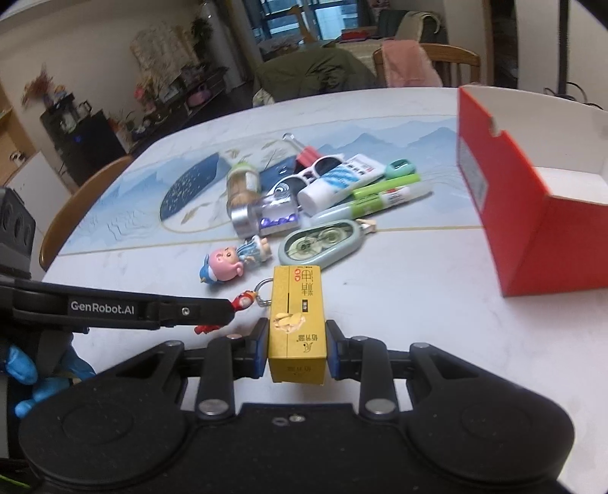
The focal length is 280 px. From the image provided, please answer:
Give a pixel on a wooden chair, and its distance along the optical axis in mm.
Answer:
[451, 53], 784 mm

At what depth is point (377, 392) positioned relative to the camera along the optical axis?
0.063 m

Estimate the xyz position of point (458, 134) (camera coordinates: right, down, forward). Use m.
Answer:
(0.192, -0.150, 0.277)

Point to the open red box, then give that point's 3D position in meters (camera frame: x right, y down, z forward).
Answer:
[532, 212], at (0.146, -0.029, 0.131)

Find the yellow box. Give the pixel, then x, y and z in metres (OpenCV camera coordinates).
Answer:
[297, 317], at (-0.001, 0.029, 0.141)

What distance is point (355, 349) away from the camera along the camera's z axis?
0.333ft

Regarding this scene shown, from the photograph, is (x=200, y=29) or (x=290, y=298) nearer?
(x=290, y=298)

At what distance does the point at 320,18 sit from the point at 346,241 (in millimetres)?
5064

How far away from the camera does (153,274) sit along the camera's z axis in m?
0.330

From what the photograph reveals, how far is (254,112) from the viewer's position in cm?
63.3

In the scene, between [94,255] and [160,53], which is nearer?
[94,255]

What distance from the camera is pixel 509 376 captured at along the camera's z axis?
6.05 inches

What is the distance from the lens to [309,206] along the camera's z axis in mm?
305

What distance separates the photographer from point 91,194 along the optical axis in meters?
0.681

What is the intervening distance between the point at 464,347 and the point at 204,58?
16.422 feet

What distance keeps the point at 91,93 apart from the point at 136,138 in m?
0.797

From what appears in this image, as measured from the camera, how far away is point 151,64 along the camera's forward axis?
260.5cm

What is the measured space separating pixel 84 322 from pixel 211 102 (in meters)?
4.678

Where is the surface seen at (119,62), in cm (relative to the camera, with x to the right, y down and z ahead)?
(-208.8, -228.3, 218.1)

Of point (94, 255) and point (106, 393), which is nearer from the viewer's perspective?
point (106, 393)
